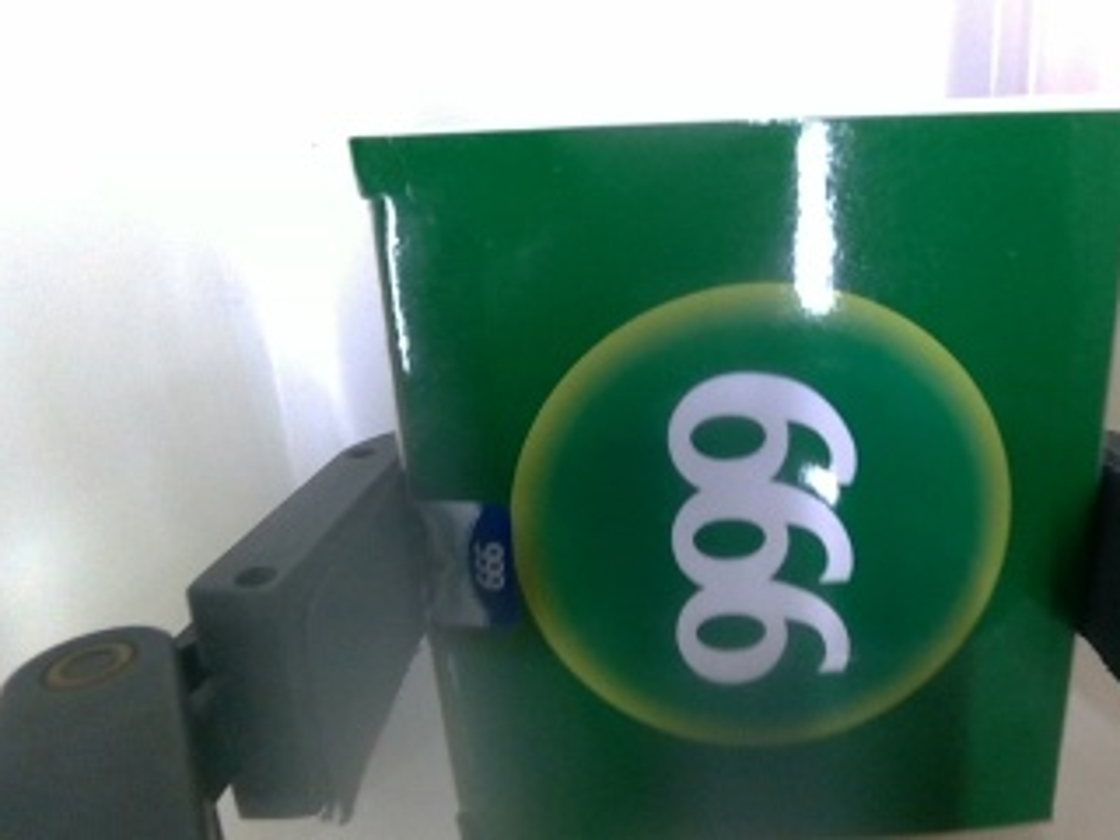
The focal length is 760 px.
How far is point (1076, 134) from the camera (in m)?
0.07
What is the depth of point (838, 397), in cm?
7.6
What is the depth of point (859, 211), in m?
0.07
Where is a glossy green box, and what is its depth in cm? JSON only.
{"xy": [747, 323], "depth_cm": 7.4}
